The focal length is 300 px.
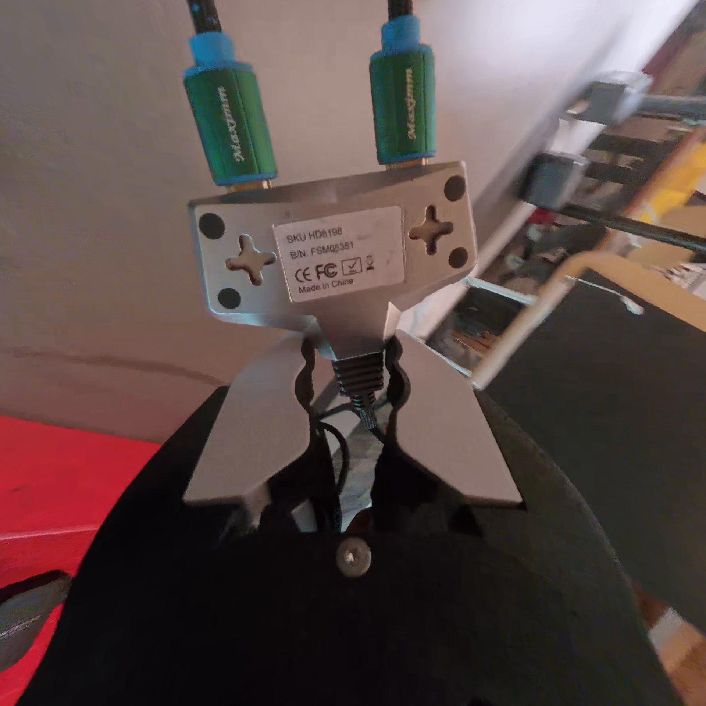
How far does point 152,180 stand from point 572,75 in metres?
0.57

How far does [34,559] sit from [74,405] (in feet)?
0.46

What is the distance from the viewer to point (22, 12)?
0.402 ft

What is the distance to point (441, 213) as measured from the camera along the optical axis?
3.78 inches

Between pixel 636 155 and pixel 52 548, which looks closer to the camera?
pixel 52 548

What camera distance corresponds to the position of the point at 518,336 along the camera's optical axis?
396 mm

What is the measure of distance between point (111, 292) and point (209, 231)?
16.5 centimetres

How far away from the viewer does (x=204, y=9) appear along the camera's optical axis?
7.3 centimetres

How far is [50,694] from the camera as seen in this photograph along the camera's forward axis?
3.9cm

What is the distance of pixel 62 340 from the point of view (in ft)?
0.65

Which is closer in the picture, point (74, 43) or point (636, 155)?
point (74, 43)

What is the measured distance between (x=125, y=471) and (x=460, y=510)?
0.869 ft

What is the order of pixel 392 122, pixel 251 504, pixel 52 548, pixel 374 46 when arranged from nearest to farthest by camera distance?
pixel 251 504
pixel 392 122
pixel 374 46
pixel 52 548

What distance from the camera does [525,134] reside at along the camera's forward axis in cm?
42.0

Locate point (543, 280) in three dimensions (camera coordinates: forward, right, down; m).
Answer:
(2.112, 1.359, -0.518)

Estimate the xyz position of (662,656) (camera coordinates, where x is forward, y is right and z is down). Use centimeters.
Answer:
(326.0, 340.5, 334.5)

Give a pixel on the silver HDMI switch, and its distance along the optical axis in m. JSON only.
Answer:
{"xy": [332, 248], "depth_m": 0.094}

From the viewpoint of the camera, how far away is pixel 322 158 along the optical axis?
0.799 ft

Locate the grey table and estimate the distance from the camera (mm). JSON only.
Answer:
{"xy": [95, 191], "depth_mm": 167}
